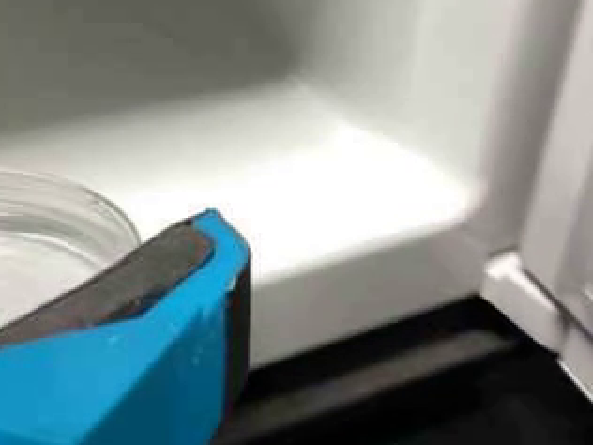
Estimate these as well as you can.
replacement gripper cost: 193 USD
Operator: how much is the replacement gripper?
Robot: The replacement gripper costs 193 USD.
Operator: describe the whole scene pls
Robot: A blue and dark grey gripper jaw is at the lower left, next to a round clear dish. Behind it is the open, empty-looking interior of a white cabinet or appliance, with part of its door or hinge at the right. The area below the white edge is dark.
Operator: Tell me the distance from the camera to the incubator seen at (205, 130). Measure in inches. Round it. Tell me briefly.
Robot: About 13 in.
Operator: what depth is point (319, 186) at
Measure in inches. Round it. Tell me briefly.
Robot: Approximately 12 in.
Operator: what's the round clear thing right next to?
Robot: The blue and dark grey gripper jaw.
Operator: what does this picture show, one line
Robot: A blue gripper jaw and a clear round dish in front of an open white compartment.
